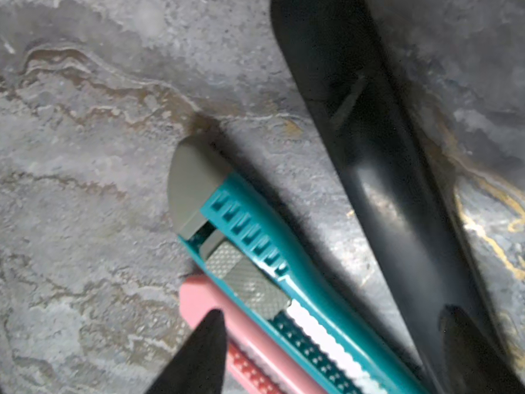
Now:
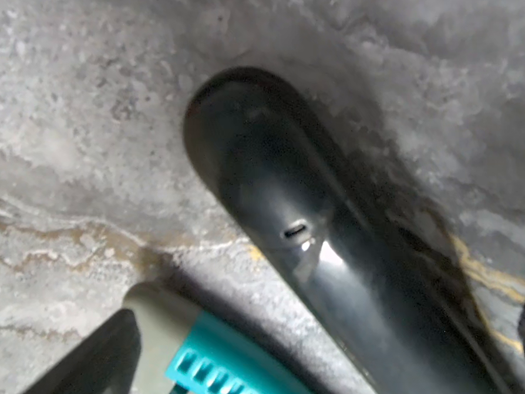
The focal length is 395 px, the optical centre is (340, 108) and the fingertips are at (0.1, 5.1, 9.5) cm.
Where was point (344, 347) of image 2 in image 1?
[351, 203]
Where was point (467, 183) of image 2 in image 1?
[464, 86]
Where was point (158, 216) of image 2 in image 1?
[216, 86]
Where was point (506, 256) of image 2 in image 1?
[483, 150]
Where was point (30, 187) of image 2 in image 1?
[114, 48]
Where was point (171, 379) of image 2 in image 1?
[204, 215]
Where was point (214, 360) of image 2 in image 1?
[241, 205]
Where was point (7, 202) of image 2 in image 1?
[89, 59]
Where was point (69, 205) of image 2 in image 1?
[143, 68]
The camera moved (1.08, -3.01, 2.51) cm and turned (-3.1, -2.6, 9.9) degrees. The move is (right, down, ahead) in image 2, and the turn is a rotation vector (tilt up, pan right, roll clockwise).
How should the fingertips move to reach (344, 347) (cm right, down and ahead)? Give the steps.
Match in image 1: (351, 203)
Lens distortion: small
With the camera's turn undone = (351, 203) rotated by (3.1, 2.6, -9.9) degrees = (383, 176)
Parallax in y = 176 − 347 = -171 px
Pixels from centre = 176 − 108 = 68 px
Depth = (focal length × move down − pixels from centre × move ahead) / parallax = (395 × (-3.01) − 68 × 2.51) / (-171) = (-1188.95 − 170.68) / (-171) = -1359.63 / (-171) = 8.0 cm
Right of the camera ≈ 0.1 cm
Down from the camera ≈ 4.5 cm
From the fingertips = (right, down, depth) − fingertips = (0.1, 4.5, 8.0) − (0.1, 5.1, 9.5) = (0.0, -0.6, -1.5) cm
Between the fingers? maybe
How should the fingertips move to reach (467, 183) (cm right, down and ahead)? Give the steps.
Match in image 1: (464, 86)
Lens distortion: small
With the camera's turn undone = (464, 86) rotated by (3.1, 2.6, -9.9) degrees = (477, 41)
Parallax in y = 41 − 183 = -142 px
Pixels from centre = 41 − 108 = -67 px
Depth = (focal length × move down − pixels from centre × move ahead) / parallax = (395 × (-3.01) − (-67) × 2.51) / (-142) = (-1188.95 − (-168.17)) / (-142) = -1020.78 / (-142) = 7.2 cm
Right of the camera = (x − centre x) × depth / focal length = (467 − 340) × 7.2 / 395 = 2.3 cm
Down from the camera = (y − centre y) × depth / focal length = (183 − 108) × 7.2 / 395 = 1.4 cm
From the fingertips = (right, down, depth) − fingertips = (2.3, 1.4, 7.2) − (0.1, 5.1, 9.5) = (2.2, -3.7, -2.3) cm
Between the fingers? no
